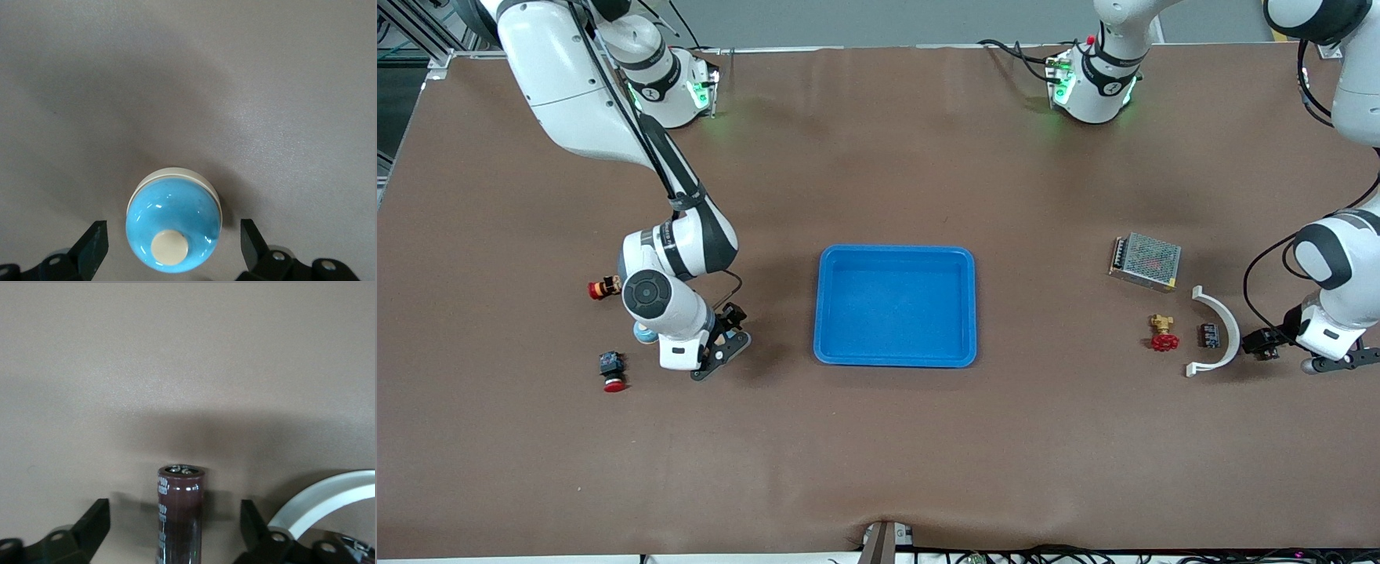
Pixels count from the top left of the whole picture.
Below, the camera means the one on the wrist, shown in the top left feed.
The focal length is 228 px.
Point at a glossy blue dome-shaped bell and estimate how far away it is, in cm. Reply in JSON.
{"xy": [173, 228], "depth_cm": 12.1}
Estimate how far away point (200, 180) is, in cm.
14.9
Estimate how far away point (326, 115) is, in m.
0.148
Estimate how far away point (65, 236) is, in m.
0.165
